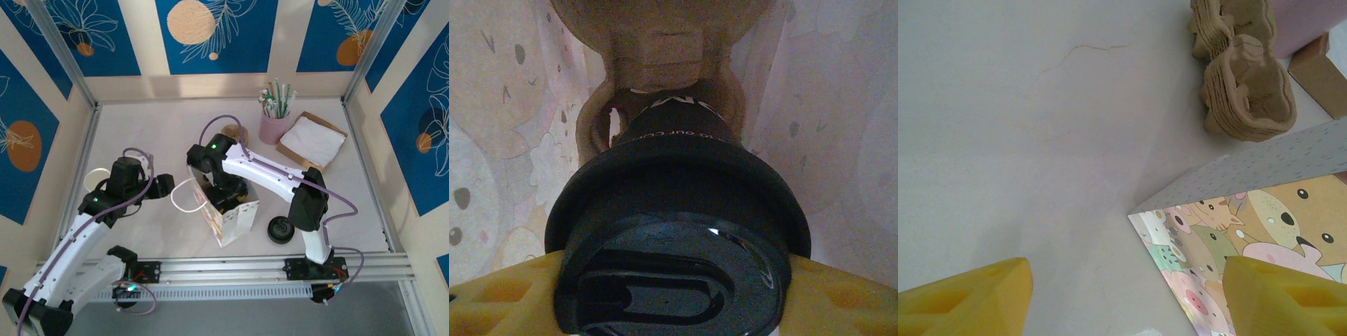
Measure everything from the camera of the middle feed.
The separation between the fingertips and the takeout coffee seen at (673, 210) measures 1.6 in.
